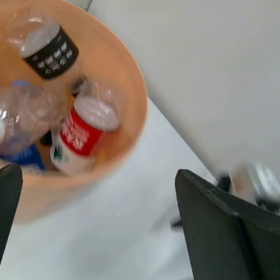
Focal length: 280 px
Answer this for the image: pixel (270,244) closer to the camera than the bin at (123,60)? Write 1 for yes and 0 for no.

1

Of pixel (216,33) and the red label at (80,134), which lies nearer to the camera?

The red label at (80,134)

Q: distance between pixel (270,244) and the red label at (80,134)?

28.1 cm

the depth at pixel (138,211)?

53.8 cm

